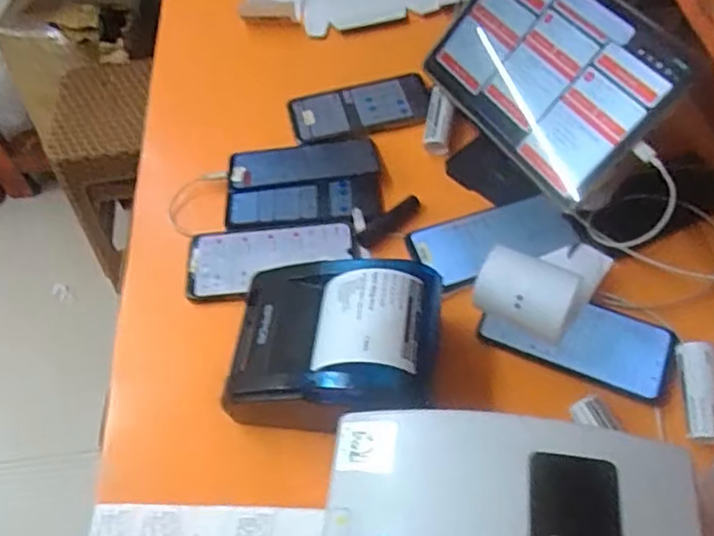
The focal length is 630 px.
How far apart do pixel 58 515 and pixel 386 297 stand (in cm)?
126.6

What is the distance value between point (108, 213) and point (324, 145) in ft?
2.61

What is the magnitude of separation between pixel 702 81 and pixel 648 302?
198 millimetres

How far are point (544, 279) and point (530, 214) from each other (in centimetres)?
12.5

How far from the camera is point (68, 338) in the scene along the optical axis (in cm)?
167.3

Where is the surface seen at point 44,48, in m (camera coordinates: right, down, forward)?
(-0.676, -0.476, 1.352)

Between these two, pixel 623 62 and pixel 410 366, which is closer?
pixel 410 366

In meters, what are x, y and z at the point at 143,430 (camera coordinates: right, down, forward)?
(-0.194, 0.148, 0.574)

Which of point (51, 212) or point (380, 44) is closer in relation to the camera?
point (380, 44)

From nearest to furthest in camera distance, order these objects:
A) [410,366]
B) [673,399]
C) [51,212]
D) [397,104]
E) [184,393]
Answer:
[410,366], [673,399], [184,393], [397,104], [51,212]

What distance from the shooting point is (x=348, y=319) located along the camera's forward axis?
478 mm

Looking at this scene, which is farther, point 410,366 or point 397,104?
point 397,104

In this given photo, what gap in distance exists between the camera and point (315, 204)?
65.8 centimetres

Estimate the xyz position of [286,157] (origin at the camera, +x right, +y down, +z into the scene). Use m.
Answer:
(-0.078, -0.122, 0.691)

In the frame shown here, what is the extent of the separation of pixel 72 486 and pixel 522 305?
1.29 metres

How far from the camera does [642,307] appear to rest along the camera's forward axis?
0.58 meters

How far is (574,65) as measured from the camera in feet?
1.93

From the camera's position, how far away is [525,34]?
63.1 cm

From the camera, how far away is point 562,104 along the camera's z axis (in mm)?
593

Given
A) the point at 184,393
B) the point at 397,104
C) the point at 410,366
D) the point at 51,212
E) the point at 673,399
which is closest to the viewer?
the point at 410,366

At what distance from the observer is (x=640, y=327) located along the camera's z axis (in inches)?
22.20

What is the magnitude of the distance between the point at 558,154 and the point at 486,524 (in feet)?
1.20

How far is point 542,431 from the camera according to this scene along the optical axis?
37.0 centimetres
